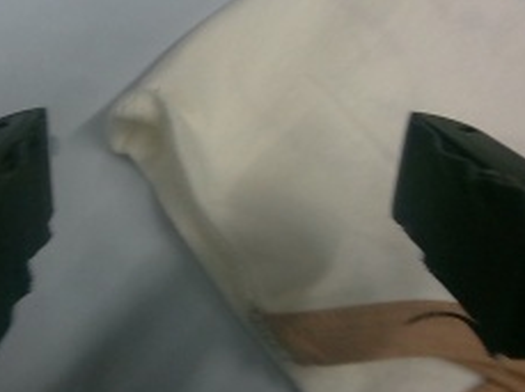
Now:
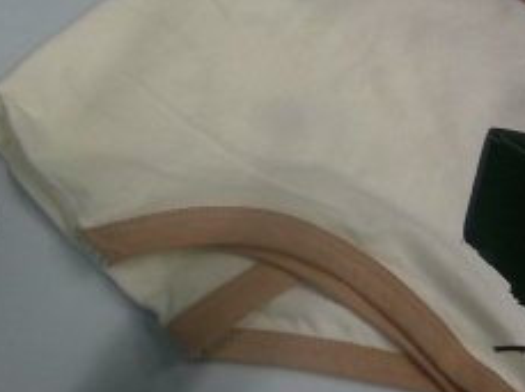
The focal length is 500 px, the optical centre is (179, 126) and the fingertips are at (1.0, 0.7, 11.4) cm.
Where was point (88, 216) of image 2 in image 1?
[272, 295]
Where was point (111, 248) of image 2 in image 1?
[307, 350]
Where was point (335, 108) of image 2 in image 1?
out of view
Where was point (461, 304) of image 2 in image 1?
out of view
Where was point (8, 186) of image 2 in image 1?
[148, 216]
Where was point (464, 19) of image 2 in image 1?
out of view
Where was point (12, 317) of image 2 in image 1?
out of view
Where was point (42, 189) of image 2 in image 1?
[208, 241]
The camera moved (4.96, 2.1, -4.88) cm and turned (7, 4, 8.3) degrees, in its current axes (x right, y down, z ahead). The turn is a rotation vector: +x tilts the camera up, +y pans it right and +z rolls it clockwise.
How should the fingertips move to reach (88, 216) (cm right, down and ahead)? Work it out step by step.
Same point in image 1: (272, 295)
Lens distortion: small
Corrected for the turn = (272, 295) rotated by (-7, -4, -8.3) degrees = (269, 350)
Disparity in x = 269 - 88 = 181 px
Pixels from centre = 269 - 179 = 90 px
Depth = (focal length * move right - pixels from centre * move ahead) / disparity = (500 * 4.96 - 90 * (-4.88)) / 181 = (2480 - (-439.2)) / 181 = 2919.2 / 181 = 16.1 cm
Right of the camera = (x - centre x) * depth / focal length = (88 - 179) * 16.1 / 500 = -2.9 cm
Down from the camera = (y - centre y) * depth / focal length = (216 - 126) * 16.1 / 500 = 2.9 cm
Offset = (right, down, depth) - fingertips = (-2.9, 2.9, 16.1) - (1.0, 0.7, 11.4) = (-3.9, 2.2, 4.7) cm
Is that point where the fingertips would close? no
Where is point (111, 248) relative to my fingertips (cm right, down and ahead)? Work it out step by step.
Same point in image 1: (307, 350)
Lens distortion: small
Corrected for the turn = (307, 350) rotated by (-7, -4, -8.3) degrees = (314, 403)
Disparity in x = 314 - 111 = 203 px
Pixels from centre = 314 - 179 = 135 px
Depth = (focal length * move right - pixels from centre * move ahead) / disparity = (500 * 4.96 - 135 * (-4.88)) / 203 = (2480 - (-658.8)) / 203 = 3138.8 / 203 = 15.5 cm
Right of the camera = (x - centre x) * depth / focal length = (111 - 179) * 15.5 / 500 = -2.1 cm
Down from the camera = (y - centre y) * depth / focal length = (248 - 126) * 15.5 / 500 = 3.8 cm
Offset = (right, down, depth) - fingertips = (-2.1, 3.8, 15.5) - (1.0, 0.7, 11.4) = (-3.1, 3.1, 4.1) cm
Is that point where the fingertips would close? no
